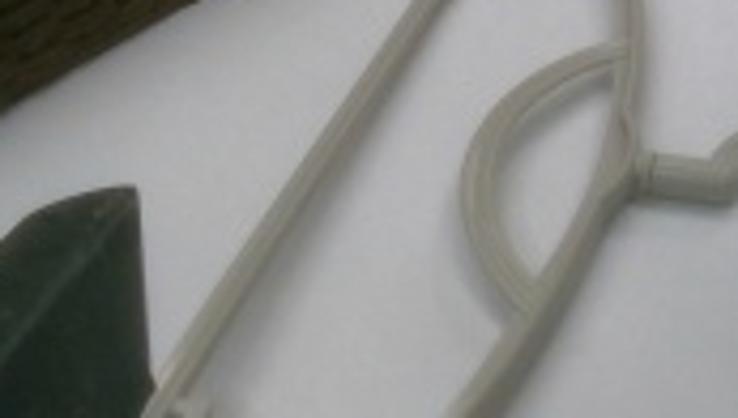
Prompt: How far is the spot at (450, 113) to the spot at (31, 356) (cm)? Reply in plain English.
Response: They're about 26.7 centimetres apart.

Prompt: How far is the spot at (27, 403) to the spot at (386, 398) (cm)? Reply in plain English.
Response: They're about 18.6 centimetres apart.

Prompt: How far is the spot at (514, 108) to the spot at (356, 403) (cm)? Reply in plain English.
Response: They're about 11.8 centimetres apart.

